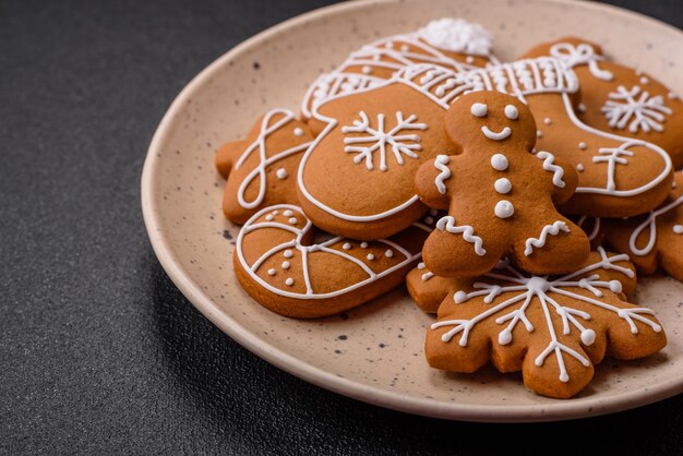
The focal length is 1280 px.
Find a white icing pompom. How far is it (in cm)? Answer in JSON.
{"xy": [457, 36], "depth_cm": 49.4}
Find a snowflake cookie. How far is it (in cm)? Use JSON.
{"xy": [542, 324], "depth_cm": 39.7}
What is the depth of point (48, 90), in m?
0.56
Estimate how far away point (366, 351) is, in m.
0.41
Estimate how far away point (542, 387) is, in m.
0.39
